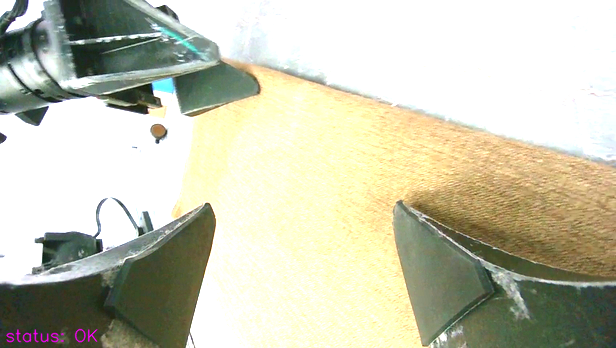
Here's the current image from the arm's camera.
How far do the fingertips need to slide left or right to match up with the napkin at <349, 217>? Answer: right 3cm
